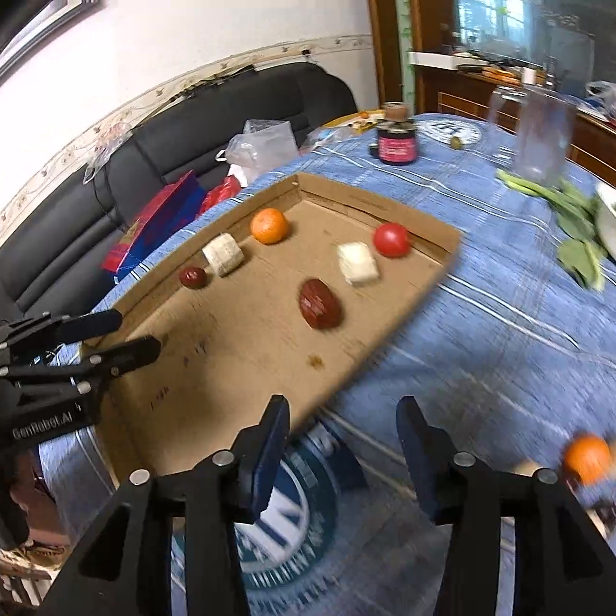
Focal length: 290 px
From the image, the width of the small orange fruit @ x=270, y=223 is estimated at 1.4 in.
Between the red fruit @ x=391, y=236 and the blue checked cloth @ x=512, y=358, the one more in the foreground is the blue checked cloth.
